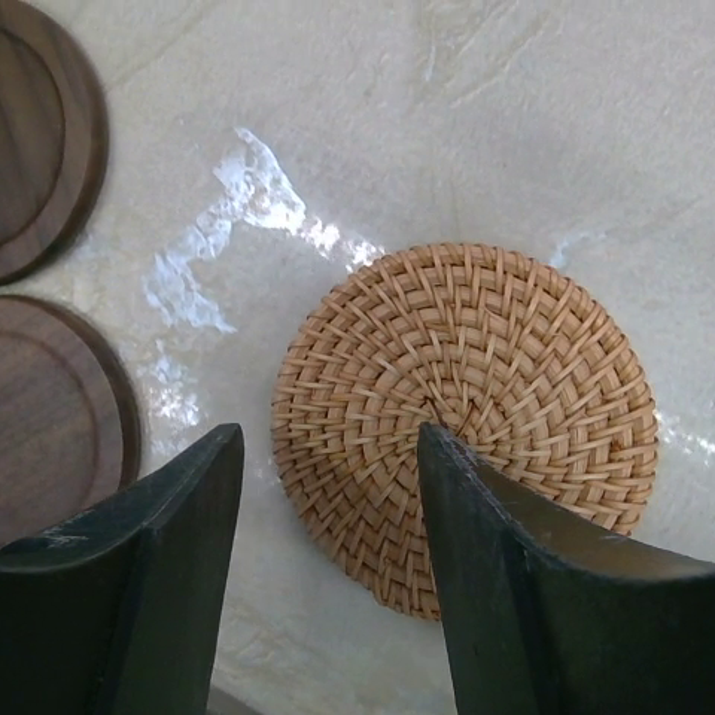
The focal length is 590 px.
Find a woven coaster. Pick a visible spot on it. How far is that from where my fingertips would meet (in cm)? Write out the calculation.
Where the fingertips would meet: pixel (328, 437), depth ≈ 14.9 cm
Woven coaster: pixel (475, 341), depth ≈ 14.8 cm
Forward = object depth − fingertip depth = 14.8 − 14.9 = -0.1 cm
Right of the fingertips ≈ 3.7 cm
Down from the fingertips ≈ -2.4 cm
Total distance = √(forward² + right² + down²) = √((-0.1)² + 3.7² + (-2.4)²) = 4.4 cm
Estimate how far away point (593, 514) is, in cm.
14.4
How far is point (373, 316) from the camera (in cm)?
15.4
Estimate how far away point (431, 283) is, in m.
0.151
